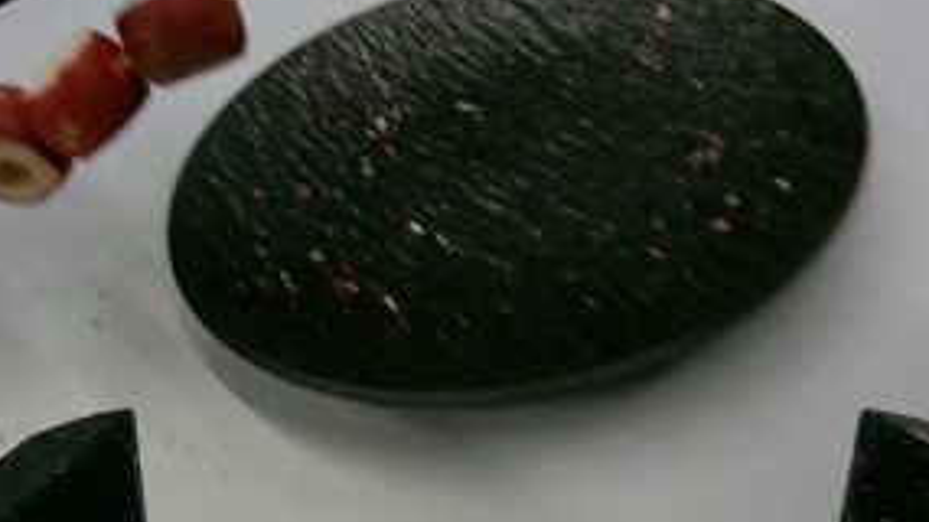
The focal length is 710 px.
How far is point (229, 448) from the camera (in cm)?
19.3
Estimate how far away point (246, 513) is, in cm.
17.9
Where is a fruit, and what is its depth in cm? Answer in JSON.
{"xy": [83, 89], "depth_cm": 17.1}
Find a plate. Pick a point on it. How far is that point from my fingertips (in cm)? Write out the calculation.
Where the fingertips would meet: at (478, 420), depth ≈ 11.2 cm
Plate: at (516, 187), depth ≈ 21.9 cm
Forward = object depth − fingertip depth = 21.9 − 11.2 = 10.7 cm
Right of the fingertips ≈ 2.1 cm
Down from the fingertips ≈ -6.4 cm
Straight-line distance = √(forward² + right² + down²) = √(10.7² + 2.1² + (-6.4)²) = 12.6 cm
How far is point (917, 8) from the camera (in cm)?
24.6
